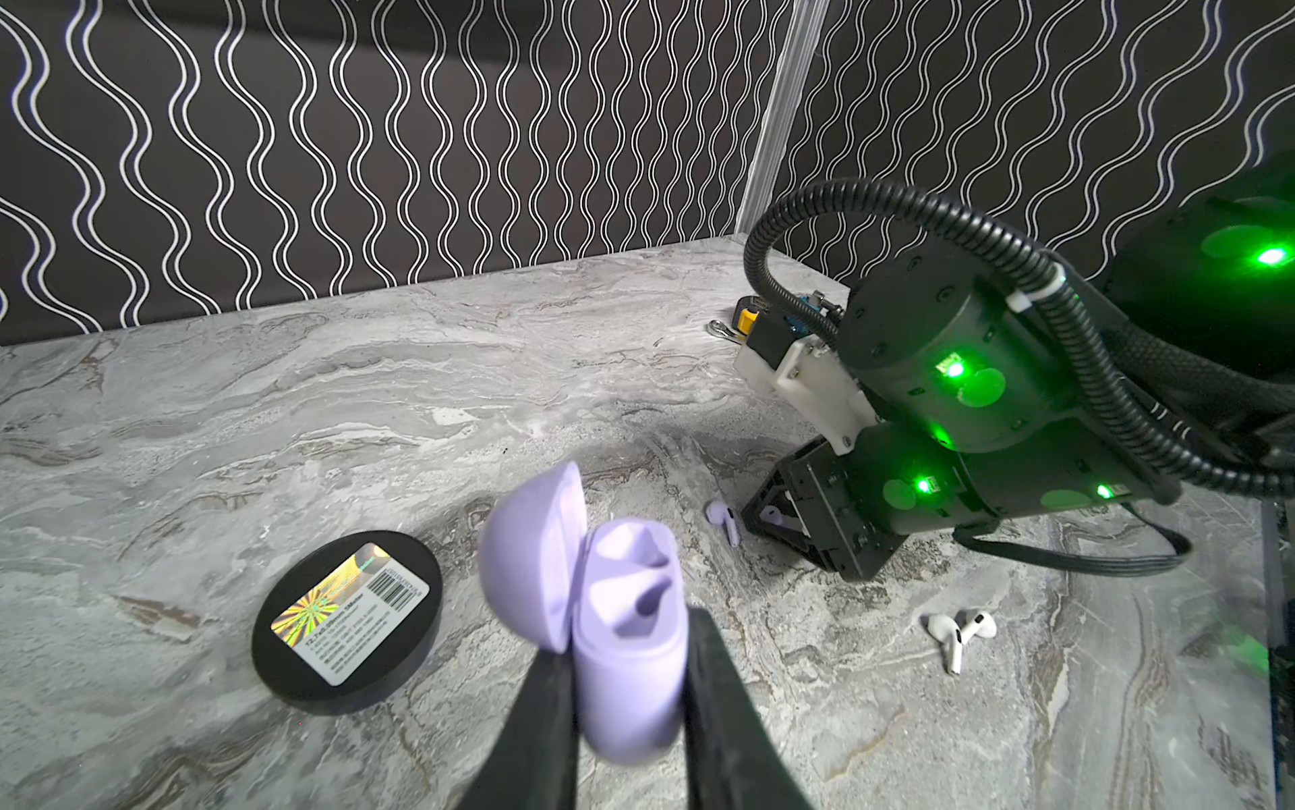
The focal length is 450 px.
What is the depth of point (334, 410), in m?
0.36
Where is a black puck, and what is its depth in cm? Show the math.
Location: (348, 619)
Endpoints: (295, 565), (408, 679)
Apparent size = √((408 − 295)² + (679 − 565)²) = 161 px
Physical size ≈ 8.3 cm
Depth = focal length × physical size / apparent size = 450 × 8.3 / 161 = 23.2 cm
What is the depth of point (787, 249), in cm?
89.3
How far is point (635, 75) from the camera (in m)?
0.63
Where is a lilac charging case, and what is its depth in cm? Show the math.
Location: (591, 588)
Endpoints: (548, 650), (677, 557)
Apparent size = √((677 − 548)² + (650 − 557)²) = 159 px
Physical size ≈ 2.6 cm
Depth = focal length × physical size / apparent size = 450 × 2.6 / 159 = 7.4 cm
